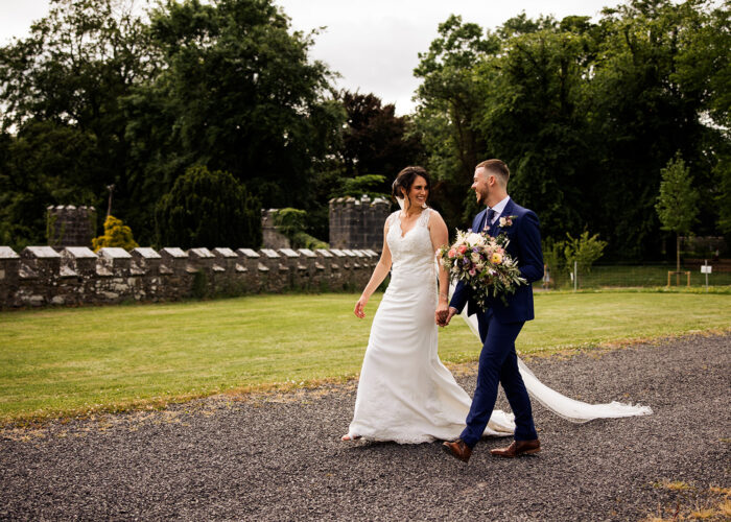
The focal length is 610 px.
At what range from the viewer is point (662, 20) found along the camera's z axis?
34.0 m

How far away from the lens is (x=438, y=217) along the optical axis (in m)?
5.00

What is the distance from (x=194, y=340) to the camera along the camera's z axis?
990 cm

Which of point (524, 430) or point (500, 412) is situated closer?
point (524, 430)

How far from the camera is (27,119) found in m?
39.1

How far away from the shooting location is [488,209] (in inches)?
181

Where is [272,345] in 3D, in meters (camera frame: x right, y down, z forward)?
(-1.48, 1.33, 9.72)

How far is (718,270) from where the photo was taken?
79.2ft

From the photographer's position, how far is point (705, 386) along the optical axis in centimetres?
618

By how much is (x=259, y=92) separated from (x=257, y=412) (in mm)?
30573

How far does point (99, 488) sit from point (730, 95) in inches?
1319

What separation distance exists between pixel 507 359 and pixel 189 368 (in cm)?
474

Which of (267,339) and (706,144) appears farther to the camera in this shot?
(706,144)

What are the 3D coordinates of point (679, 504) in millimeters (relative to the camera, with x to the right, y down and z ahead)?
(1678, 1304, 3285)

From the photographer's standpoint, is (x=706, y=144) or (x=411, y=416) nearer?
(x=411, y=416)

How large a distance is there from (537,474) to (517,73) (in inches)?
1269

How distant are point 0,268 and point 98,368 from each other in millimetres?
5763

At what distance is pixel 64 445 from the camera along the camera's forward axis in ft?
14.6

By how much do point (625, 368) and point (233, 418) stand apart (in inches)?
185

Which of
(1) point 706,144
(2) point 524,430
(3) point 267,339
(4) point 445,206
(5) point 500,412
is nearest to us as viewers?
(2) point 524,430

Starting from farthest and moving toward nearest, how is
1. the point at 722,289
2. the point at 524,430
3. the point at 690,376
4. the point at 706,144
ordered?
the point at 706,144 > the point at 722,289 > the point at 690,376 > the point at 524,430

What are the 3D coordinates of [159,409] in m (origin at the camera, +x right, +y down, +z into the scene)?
(-1.84, 1.32, 5.47)

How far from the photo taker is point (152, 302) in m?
14.5
